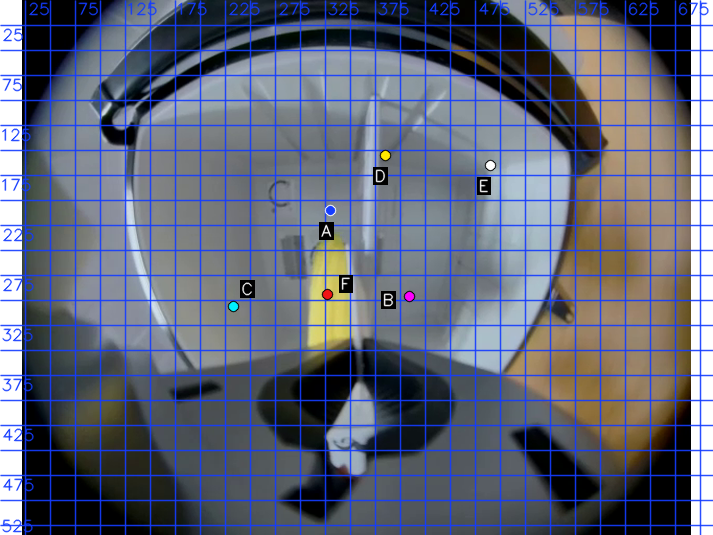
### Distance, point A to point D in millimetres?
128mm

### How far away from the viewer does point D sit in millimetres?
195mm

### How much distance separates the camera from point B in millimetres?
330mm

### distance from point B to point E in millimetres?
278mm

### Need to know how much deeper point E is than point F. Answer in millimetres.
21mm

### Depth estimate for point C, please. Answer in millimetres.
192mm

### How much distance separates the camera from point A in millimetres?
269mm

